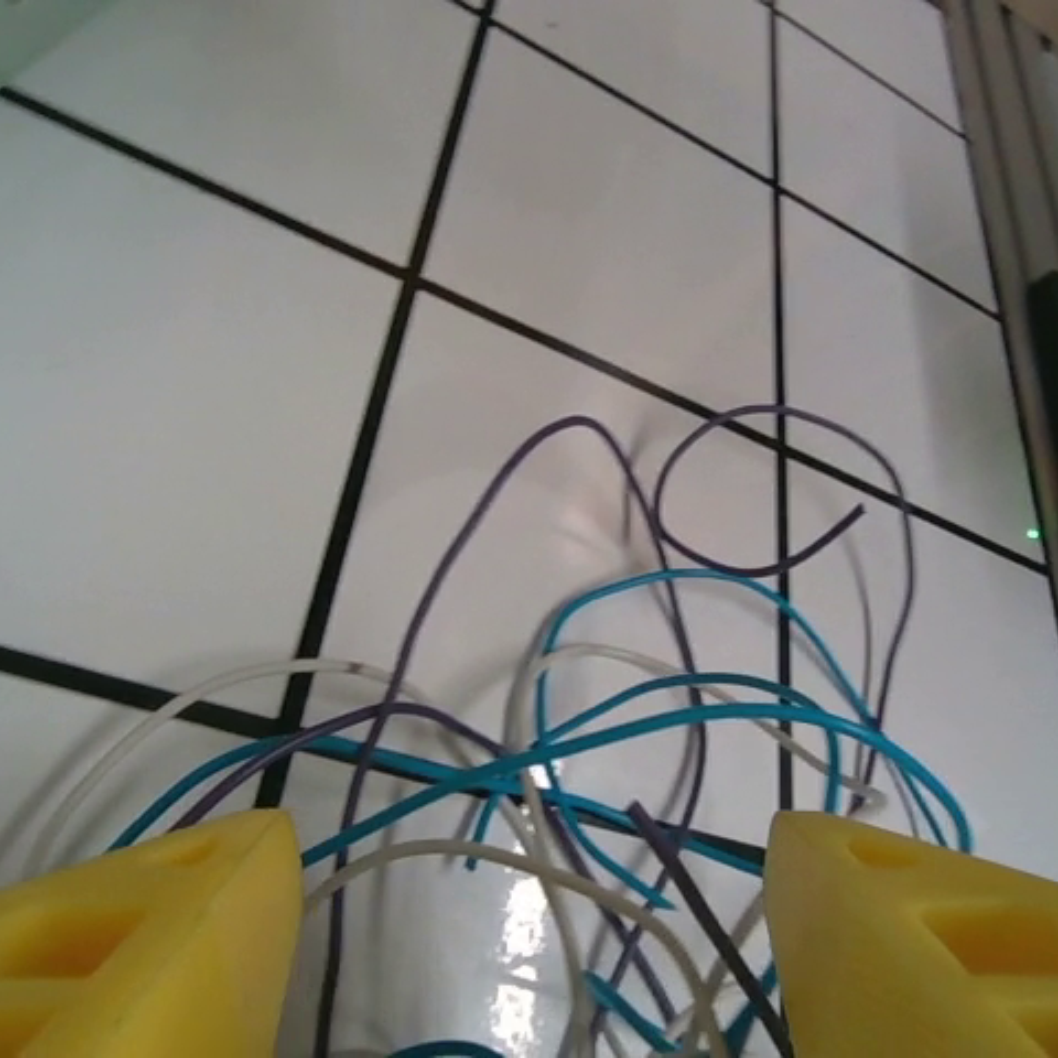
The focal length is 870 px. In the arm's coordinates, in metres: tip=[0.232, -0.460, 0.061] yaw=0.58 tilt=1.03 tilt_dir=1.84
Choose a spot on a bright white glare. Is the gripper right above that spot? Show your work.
Bright white glare: at (525, 913)
Spot straight below the gripper: (383, 897)
Error right in the image ≈ 0.024 m
Error up in the image ≈ -0.001 m
Image right, in the arm's axes = (cos(yaw), sin(yaw)) = (cos(0.58), sin(0.58)) = (0.836, 0.548)
Image up, in the arm's axes = (-sin(yaw), cos(yaw)) = (-0.548, 0.836)
Move = error right · image right + error up · image up = 0.024 · (0.836, 0.548) + (-0.001) · (-0.548, 0.836) = (0.021, 0.012) m
Target = tip + move = (0.232, -0.460) + (0.021, 0.012) = (0.253, -0.448) m
Length of the move = √(0.021² + 0.012²) = 0.024 m
Lined up (within 0.02 m)? 0.024 ≥ 0.02, so no
